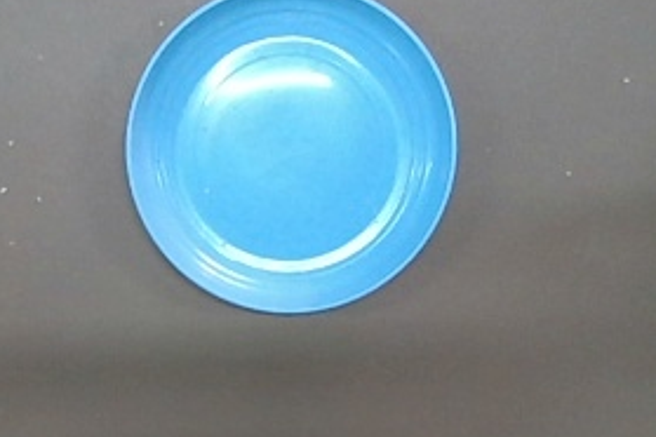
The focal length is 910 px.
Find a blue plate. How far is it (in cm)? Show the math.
Pixel: (295, 135)
Edge pixels: (128, 146), (454, 146)
Apparent span = 454 - 128 = 326 px
Physical span ~ 19.9 cm
Distance from the camera = focal length * physical span / apparent span = 910 * 19.9 / 326 = 55.5 cm
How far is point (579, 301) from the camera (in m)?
0.589
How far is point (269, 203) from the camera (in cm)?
57.1
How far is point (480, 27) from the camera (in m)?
0.563
